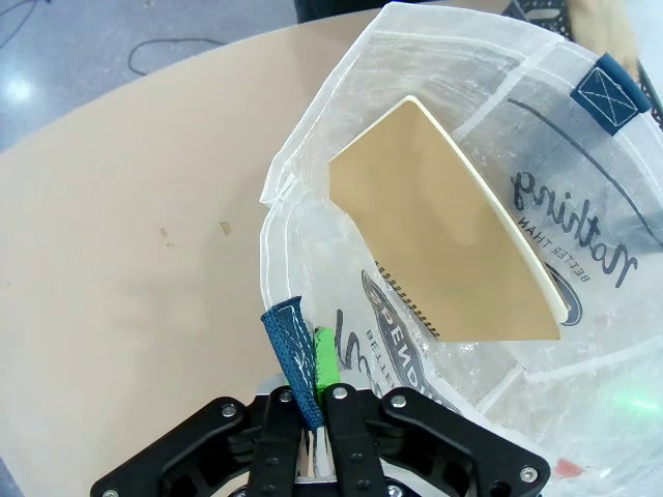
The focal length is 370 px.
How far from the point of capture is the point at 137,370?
0.30m

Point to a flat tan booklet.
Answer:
[445, 238]

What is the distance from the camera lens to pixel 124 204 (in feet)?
1.04

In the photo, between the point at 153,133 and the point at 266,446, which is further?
the point at 153,133

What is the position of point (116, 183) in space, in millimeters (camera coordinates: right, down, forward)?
(-217, -82, 316)

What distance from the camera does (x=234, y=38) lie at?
4.196 ft

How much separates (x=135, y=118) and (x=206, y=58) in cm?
10.0

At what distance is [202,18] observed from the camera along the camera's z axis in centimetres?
125.6

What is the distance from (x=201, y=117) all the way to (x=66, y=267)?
20.1 centimetres

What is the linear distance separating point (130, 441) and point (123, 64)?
4.848ft

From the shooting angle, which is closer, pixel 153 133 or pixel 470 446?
pixel 470 446

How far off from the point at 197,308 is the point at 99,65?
146.9 centimetres

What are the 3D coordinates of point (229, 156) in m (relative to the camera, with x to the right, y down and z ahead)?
(-0.106, -0.107, 0.340)

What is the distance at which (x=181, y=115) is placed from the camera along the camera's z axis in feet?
1.09

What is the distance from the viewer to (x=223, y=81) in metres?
0.34

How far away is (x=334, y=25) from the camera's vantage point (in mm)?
375

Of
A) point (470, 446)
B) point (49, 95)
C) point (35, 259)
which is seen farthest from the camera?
point (49, 95)

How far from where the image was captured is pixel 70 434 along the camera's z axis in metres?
0.28
